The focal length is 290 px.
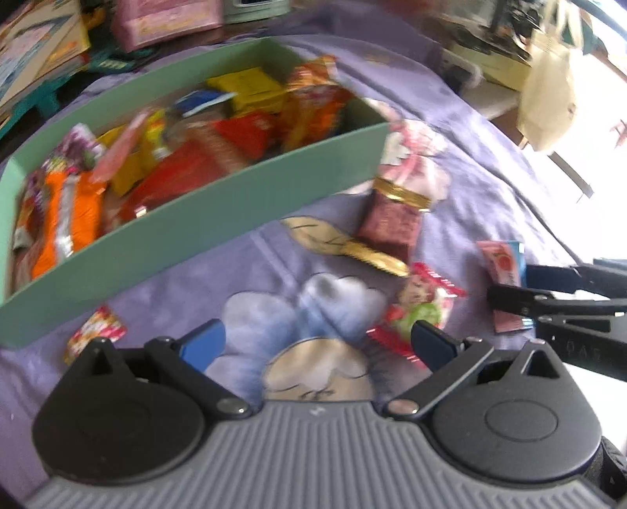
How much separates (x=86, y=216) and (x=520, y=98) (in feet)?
2.704

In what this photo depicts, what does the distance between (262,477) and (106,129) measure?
395 millimetres

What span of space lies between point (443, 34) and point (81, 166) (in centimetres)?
65.9

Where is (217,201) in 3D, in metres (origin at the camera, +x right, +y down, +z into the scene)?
(-0.061, -0.032, 0.172)

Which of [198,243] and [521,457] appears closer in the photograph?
[521,457]

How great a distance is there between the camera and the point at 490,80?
47.2 cm

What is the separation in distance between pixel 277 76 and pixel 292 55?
2.08 inches

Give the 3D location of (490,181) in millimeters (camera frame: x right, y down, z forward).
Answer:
(177, -72, 253)

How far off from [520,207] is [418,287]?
166 millimetres

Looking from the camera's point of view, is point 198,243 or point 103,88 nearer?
point 198,243

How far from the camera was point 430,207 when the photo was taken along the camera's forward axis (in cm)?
23.0

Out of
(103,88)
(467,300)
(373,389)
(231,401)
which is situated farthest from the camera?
(103,88)

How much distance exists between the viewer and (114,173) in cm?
20.1

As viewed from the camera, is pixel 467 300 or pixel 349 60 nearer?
pixel 467 300

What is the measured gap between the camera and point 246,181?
0.173 metres

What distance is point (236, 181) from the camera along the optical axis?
16.9 cm

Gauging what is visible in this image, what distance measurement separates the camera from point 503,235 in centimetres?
22.1

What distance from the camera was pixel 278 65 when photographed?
0.310 metres

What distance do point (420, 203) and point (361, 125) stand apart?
0.267ft

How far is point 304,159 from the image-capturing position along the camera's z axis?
18.5 centimetres

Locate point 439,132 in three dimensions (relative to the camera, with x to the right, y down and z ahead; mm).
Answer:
(139, -135, 290)

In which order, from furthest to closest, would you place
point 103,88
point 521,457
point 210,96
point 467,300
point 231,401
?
point 103,88 > point 210,96 > point 467,300 > point 231,401 > point 521,457

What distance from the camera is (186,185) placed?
0.616 feet
